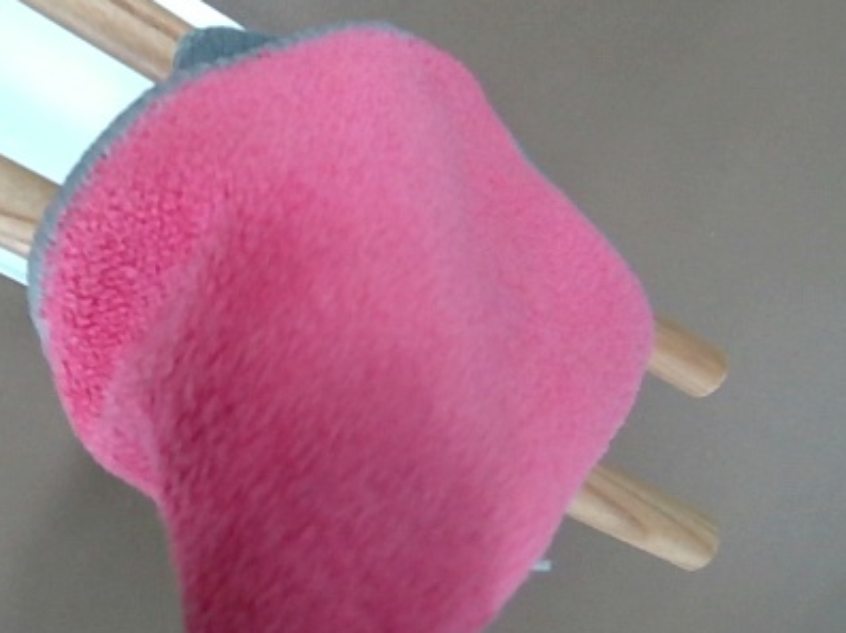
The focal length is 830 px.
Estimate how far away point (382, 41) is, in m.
0.125
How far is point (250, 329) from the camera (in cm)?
10.7
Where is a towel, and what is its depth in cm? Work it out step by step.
Location: (344, 386)
Edges: (90, 150), (483, 627)
Span in pixels = √((483 − 90)² + (627 − 150)²) = 618 px
Physical span ≈ 8.2 cm
Distance from the camera = focal length × physical span ÷ span in pixels = 830 × 8.2 ÷ 618 = 11.0 cm
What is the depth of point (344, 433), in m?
0.104
